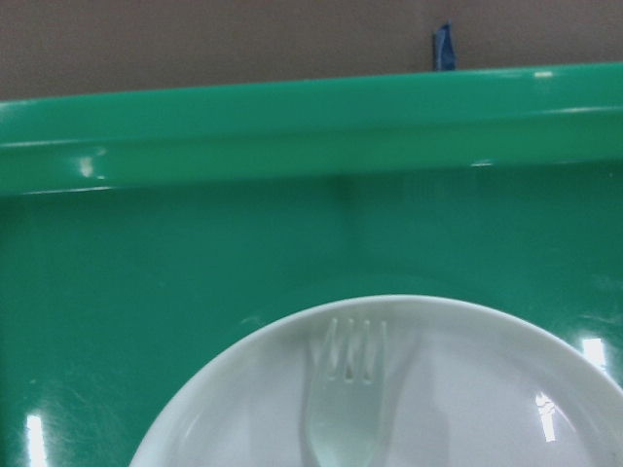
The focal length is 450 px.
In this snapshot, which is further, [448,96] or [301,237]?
[301,237]

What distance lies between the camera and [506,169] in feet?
0.51

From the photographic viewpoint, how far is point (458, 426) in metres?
0.15

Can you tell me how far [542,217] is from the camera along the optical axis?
15.8 centimetres

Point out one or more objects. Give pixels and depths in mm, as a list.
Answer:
- fork [348,398]: 153 mm

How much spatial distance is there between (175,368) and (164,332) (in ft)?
0.04

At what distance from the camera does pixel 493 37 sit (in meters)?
0.16

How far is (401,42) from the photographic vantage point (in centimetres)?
15.7

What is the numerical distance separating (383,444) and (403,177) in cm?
9.2

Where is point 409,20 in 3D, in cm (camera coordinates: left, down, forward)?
(-3.4, -7.5, 15.7)

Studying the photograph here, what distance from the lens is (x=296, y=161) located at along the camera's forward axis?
0.15 metres

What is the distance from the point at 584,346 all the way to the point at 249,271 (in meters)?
0.12

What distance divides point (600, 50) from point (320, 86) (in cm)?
10.6

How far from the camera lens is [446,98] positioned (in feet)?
0.41

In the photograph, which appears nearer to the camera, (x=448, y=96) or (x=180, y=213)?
(x=448, y=96)

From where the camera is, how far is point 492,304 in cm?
16.0

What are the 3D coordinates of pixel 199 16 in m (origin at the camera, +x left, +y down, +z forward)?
(0.039, -0.077, 0.158)
